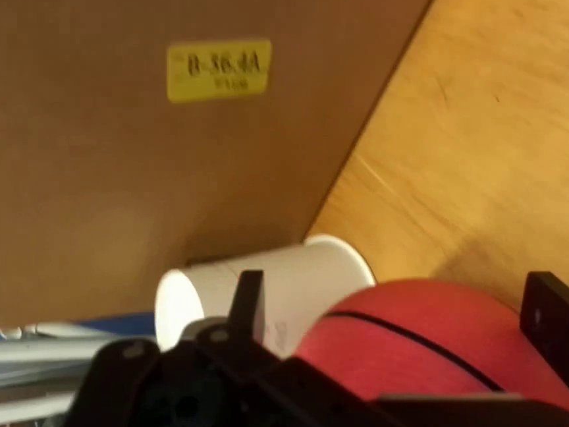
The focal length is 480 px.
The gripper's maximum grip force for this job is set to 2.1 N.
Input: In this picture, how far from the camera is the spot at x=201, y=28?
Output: 195 mm
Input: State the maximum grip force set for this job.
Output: 2.1 N
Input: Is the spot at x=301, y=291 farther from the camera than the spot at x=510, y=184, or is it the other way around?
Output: the spot at x=301, y=291
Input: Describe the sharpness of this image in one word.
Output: Blurry
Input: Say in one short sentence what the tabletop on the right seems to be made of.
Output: It seems to be made of wood.
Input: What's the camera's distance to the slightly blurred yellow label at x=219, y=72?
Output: 212 mm
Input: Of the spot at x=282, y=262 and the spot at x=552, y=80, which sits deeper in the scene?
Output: the spot at x=282, y=262
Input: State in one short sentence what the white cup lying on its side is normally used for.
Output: It is normally used for holding drinks.
